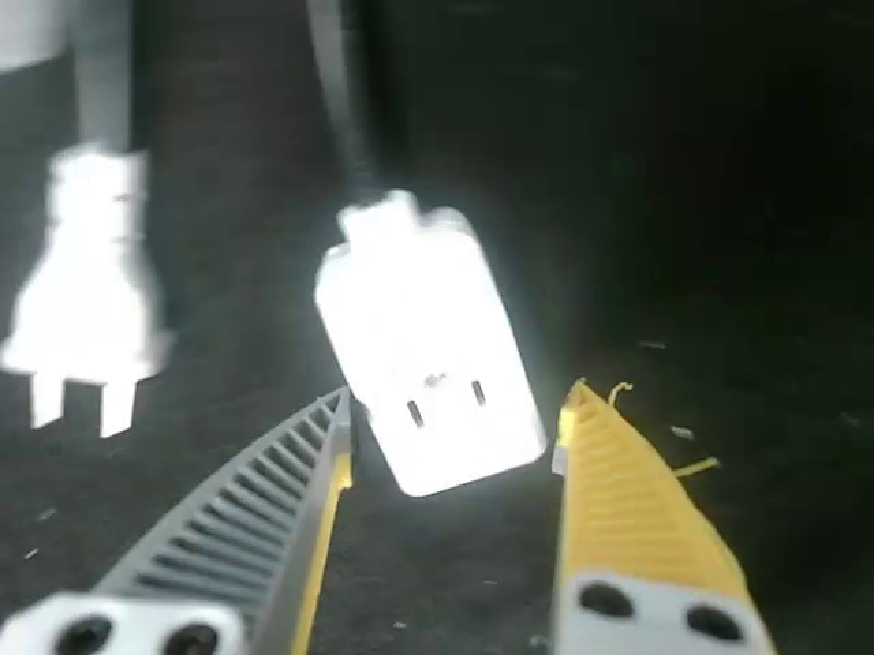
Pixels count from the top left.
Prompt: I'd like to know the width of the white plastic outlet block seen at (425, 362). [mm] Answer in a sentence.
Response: Edge to edge, the white plastic outlet block seen at (425, 362) spans 32 millimeters.

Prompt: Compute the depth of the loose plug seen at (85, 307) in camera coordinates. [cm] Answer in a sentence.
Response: From the lens, the loose plug seen at (85, 307) is about 12.0 centimeters away.

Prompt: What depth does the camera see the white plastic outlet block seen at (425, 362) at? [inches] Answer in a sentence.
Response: The white plastic outlet block seen at (425, 362) lies at roughly 4.5 inches from the camera.

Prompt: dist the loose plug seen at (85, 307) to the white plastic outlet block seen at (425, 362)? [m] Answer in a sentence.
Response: The vector from the loose plug seen at (85, 307) to the white plastic outlet block seen at (425, 362) has a length of 0.066 meters.

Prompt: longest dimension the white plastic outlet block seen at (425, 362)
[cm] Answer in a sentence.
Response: In the real world, the longest dimension of the white plastic outlet block seen at (425, 362) is about 5.8 centimeters.

